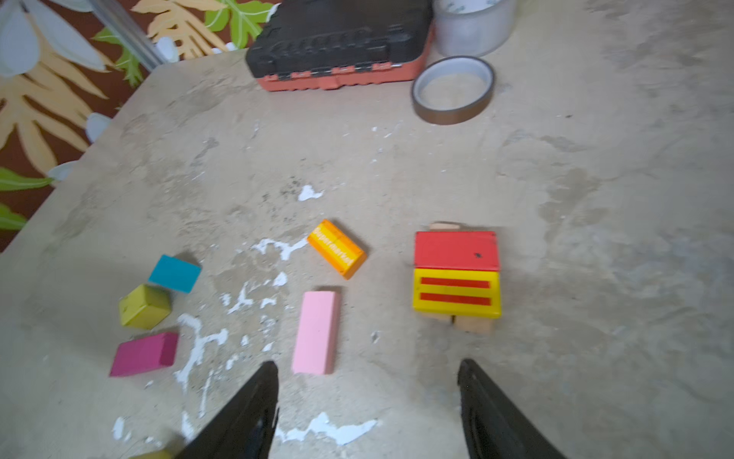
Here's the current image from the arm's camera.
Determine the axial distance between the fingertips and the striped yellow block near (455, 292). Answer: The striped yellow block near (455, 292): 8.1 cm.
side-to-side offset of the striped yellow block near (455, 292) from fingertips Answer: 6.4 cm to the right to line up with the striped yellow block near (455, 292).
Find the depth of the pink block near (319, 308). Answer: 22.0 cm from the camera.
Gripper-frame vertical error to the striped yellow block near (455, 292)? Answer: In the gripper's frame, the vertical correction needed to align with the striped yellow block near (455, 292) is 3.2 cm down.
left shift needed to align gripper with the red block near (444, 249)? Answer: no
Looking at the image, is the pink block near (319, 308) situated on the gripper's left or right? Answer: Pretty sure it's left.
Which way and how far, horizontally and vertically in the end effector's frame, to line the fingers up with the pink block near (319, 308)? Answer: The alignment correction needed for the pink block near (319, 308) in the gripper's frame is 3.7 cm to the left and 6.9 cm down.
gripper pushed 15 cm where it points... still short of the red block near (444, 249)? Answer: no
